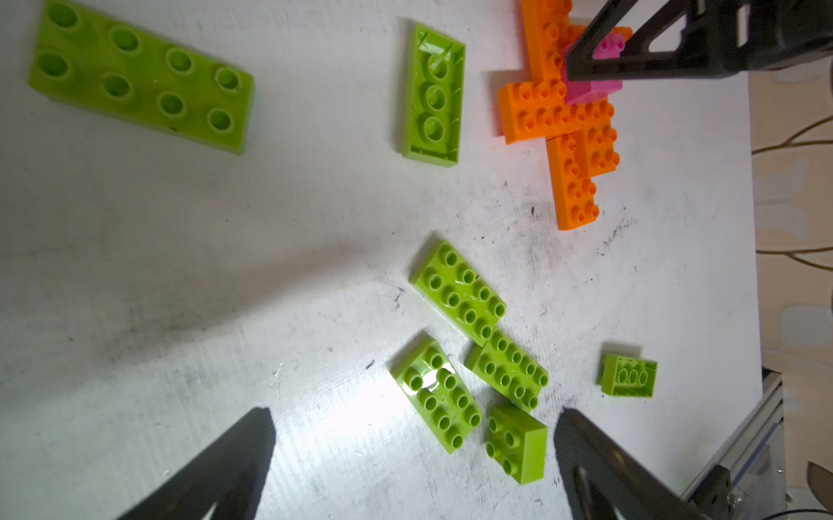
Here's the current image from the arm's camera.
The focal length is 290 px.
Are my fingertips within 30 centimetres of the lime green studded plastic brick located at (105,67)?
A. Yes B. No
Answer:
A.
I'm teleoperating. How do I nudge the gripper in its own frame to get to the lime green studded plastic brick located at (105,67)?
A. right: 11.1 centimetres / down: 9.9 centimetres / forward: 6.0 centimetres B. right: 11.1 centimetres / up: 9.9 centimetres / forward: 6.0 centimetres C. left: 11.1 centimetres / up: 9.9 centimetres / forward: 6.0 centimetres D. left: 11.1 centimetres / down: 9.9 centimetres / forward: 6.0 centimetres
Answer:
C.
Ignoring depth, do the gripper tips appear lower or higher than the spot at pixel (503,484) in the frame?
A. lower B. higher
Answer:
B.
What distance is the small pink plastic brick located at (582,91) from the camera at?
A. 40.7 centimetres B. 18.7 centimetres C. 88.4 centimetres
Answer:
B.
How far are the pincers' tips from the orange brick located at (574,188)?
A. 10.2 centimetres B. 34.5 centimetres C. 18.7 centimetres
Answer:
C.
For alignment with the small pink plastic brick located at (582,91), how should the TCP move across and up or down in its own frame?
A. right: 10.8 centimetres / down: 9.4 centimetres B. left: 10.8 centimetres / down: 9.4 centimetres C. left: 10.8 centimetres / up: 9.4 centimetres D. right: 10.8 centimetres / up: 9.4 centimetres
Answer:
D.
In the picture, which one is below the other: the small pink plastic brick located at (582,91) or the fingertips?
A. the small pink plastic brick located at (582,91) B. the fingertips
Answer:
B.
